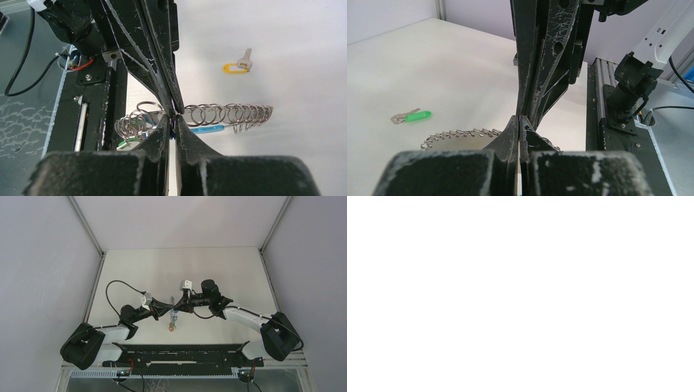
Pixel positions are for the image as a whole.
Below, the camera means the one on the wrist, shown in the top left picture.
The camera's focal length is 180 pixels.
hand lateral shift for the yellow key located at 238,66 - Right by 12.9 centimeters
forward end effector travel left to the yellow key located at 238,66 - 18.9 centimeters
